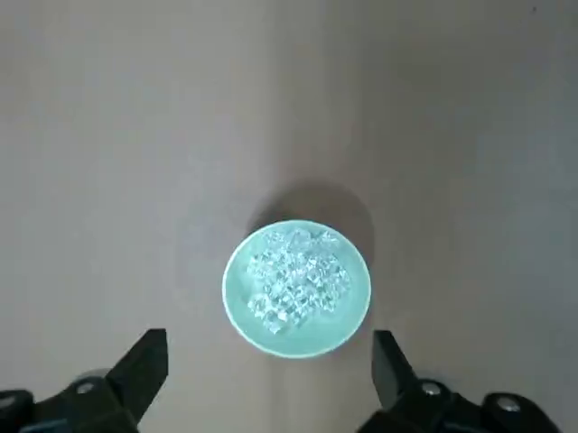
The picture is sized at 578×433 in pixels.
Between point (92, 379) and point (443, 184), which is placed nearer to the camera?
point (92, 379)

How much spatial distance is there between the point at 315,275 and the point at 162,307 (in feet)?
0.567

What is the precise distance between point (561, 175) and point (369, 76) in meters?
0.215

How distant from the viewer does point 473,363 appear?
0.389m

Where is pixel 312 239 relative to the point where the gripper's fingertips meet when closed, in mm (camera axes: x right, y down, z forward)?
(29, -33, 182)

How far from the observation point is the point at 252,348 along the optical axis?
0.392 m

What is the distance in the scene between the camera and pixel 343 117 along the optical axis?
33.7cm

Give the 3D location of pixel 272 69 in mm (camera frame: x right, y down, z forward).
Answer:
(-17, -144, 328)

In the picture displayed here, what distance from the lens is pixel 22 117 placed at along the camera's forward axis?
34.2 centimetres

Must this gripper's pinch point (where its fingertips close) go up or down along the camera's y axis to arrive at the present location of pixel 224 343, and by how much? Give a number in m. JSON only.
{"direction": "down", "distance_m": 0.085}

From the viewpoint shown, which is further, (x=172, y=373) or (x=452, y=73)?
(x=172, y=373)

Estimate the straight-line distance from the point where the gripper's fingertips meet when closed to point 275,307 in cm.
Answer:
20.7

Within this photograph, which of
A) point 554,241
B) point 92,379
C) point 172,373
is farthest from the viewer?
point 172,373

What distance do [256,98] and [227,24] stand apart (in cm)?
7.1

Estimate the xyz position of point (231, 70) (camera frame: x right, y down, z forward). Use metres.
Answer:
(-0.056, -0.142, 0.329)

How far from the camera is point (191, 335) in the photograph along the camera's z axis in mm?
389

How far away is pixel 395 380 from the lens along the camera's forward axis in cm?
10.6

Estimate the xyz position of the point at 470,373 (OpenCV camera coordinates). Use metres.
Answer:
(0.202, 0.171, 0.391)

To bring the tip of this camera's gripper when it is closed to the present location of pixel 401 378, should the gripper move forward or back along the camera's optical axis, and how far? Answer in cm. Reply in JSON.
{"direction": "back", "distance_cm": 5.1}

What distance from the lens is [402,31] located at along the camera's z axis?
0.320 metres

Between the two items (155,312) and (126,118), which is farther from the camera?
(155,312)

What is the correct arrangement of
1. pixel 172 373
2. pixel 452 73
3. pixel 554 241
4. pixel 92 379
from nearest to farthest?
pixel 92 379
pixel 452 73
pixel 554 241
pixel 172 373

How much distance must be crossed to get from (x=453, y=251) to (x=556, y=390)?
20.9 cm

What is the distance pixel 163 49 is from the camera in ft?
1.071

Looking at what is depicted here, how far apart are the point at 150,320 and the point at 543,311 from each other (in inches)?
16.86

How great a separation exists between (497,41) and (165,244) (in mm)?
376

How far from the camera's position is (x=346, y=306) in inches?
13.63
